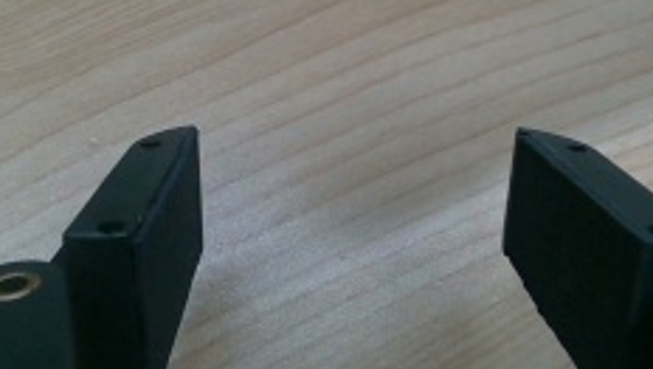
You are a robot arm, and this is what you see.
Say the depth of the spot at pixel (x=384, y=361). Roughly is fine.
approx. 113mm
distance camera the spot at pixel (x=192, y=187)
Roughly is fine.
approx. 93mm
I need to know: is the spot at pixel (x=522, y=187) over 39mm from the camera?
yep
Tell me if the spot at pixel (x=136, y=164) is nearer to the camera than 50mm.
nope
